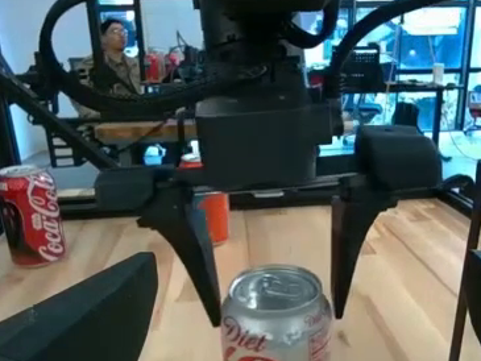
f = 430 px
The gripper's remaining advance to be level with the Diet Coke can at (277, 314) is 4 in.
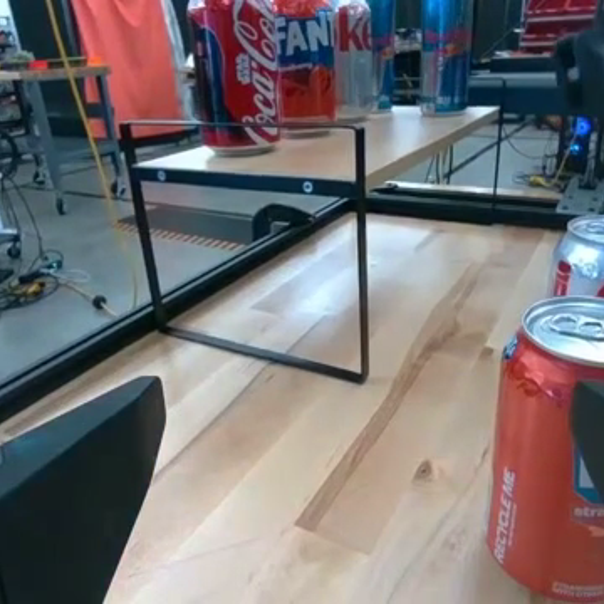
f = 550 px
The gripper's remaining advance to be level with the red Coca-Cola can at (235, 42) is 13 in.
